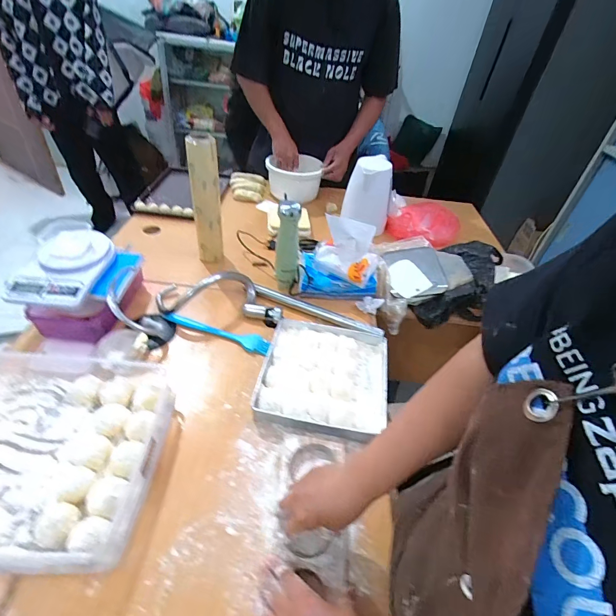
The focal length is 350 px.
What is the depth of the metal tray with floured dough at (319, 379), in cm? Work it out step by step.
Opposite edges: (258, 375), (387, 403)
Actual span parallel to the image plane ~ 25.2 cm
Span in pixels = sqrt((387 - 258)**2 + (403 - 375)**2) = 132 px
Distance from the camera = focal length * actual span / span in pixels = 350 * 25.2 / 132 = 66.8 cm
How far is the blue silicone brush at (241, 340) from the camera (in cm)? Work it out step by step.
Opposite edges: (163, 318), (270, 345)
Actual span parallel to the image plane ~ 23.2 cm
Span in pixels = sqrt((270 - 163)**2 + (345 - 318)**2) = 110 px
Distance from the camera = focal length * actual span / span in pixels = 350 * 23.2 / 110 = 73.8 cm
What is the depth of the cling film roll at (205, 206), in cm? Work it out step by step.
Opposite edges: (199, 133), (212, 264)
Actual span parallel to the image plane ~ 32.0 cm
Span in pixels = sqrt((212 - 199)**2 + (264 - 133)**2) = 132 px
Distance from the camera = focal length * actual span / span in pixels = 350 * 32.0 / 132 = 84.8 cm
